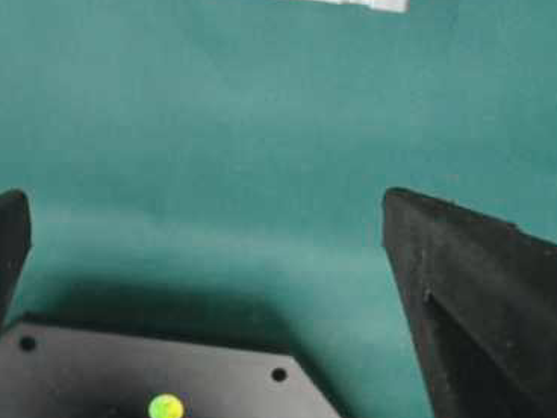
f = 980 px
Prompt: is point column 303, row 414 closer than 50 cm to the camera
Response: Yes.

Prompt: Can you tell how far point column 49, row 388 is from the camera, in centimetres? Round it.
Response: 34 cm.

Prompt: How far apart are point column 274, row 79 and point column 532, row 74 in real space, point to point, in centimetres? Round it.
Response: 9 cm.

